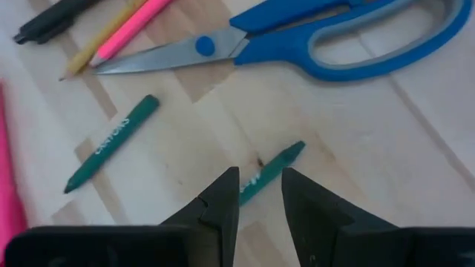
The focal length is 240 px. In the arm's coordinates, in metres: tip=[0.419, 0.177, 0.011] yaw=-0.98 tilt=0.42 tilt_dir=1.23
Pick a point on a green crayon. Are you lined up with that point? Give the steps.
Green crayon: pixel (271, 172)
Where the gripper would land: (266, 169)
Gap right in the picture ≈ 0.003 m
Gap up in the picture ≈ -0.001 m
Picture right, in the arm's axes = (cos(yaw), sin(yaw)) = (cos(-0.98), sin(-0.98)) = (0.557, -0.830)
Picture up, in the arm's axes = (-sin(yaw), cos(yaw)) = (0.830, 0.557)
Move = gap right * picture right + gap up * picture up = 0.003 * (0.557, -0.830) + (-0.001) * (0.830, 0.557) = (0.001, -0.003) m
New position = tip + move = (0.419, 0.177) + (0.001, -0.003) = (0.420, 0.174) m
Distance to move = sqrt(0.001^2 + (-0.003)^2) = 0.003 m
Lined up (within 0.02 m)? 0.003 < 0.02, so yes
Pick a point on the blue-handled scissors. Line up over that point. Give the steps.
Blue-handled scissors: pixel (326, 33)
Where the gripper would land: (266, 169)
Gap right in the picture ≈ 0.029 m
Gap up in the picture ≈ 0.067 m
Picture right, in the arm's axes = (cos(yaw), sin(yaw)) = (cos(-0.98), sin(-0.98)) = (0.557, -0.830)
Picture up, in the arm's axes = (-sin(yaw), cos(yaw)) = (0.830, 0.557)
Move = gap right * picture right + gap up * picture up = 0.029 * (0.557, -0.830) + 0.067 * (0.830, 0.557) = (0.072, 0.013) m
New position = tip + move = (0.419, 0.177) + (0.072, 0.013) = (0.491, 0.190) m
Distance to move = sqrt(0.072^2 + 0.013^2) = 0.073 m
Already lined up (within 0.02 m)? 0.073 >= 0.02, so no
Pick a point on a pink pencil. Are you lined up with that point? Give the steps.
Pink pencil: pixel (132, 28)
Where the gripper would land: (266, 169)
Gap right in the picture ≈ -0.079 m
Gap up in the picture ≈ 0.081 m
Picture right, in the arm's axes = (cos(yaw), sin(yaw)) = (cos(-0.98), sin(-0.98)) = (0.557, -0.830)
Picture up, in the arm's axes = (-sin(yaw), cos(yaw)) = (0.830, 0.557)
Move = gap right * picture right + gap up * picture up = -0.079 * (0.557, -0.830) + 0.081 * (0.830, 0.557) = (0.023, 0.111) m
New position = tip + move = (0.419, 0.177) + (0.023, 0.111) = (0.442, 0.288) m
Distance to move = sqrt(0.023^2 + 0.111^2) = 0.113 m
Lined up (within 0.02 m)? 0.113 >= 0.02, so no
